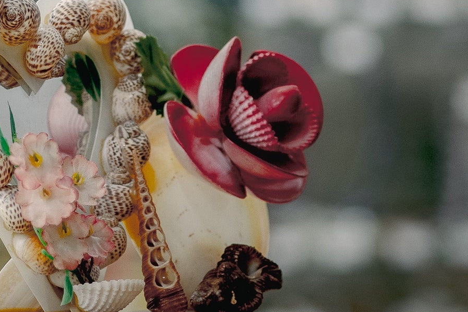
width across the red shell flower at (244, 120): 44 millimeters
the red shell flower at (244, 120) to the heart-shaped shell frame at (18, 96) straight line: 67 millimeters
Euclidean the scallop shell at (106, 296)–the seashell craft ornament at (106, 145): 46 millimeters
